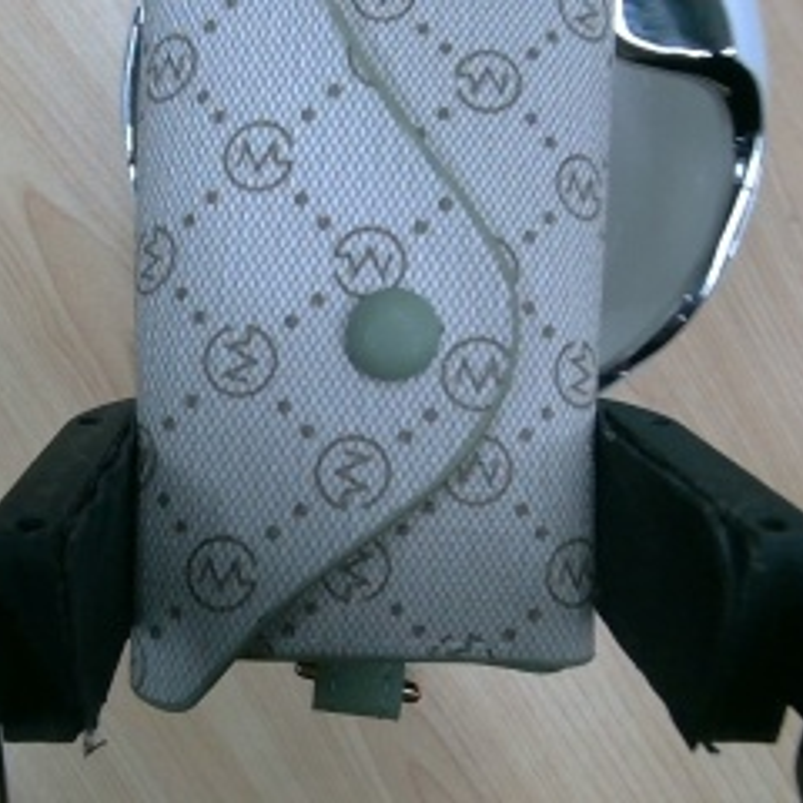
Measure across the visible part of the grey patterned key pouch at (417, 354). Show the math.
True size ~ 5.4 cm
Edge pixels: (137, 353), (592, 355)
Size in the image = sqrt((592 - 137)**2 + (355 - 353)**2) = 455 px
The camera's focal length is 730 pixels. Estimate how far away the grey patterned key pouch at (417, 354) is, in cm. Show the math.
Distance from the camera = focal length * true size / size in the image = 730 * 5.4 / 455 = 8.7 cm
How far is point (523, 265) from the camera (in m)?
0.083
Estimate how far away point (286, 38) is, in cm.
8.2
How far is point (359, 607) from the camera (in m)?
0.084
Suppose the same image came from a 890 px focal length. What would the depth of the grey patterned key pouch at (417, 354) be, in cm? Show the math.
Distance from the camera = focal length * true size / size in the image = 890 * 5.4 / 455 = 10.6 cm
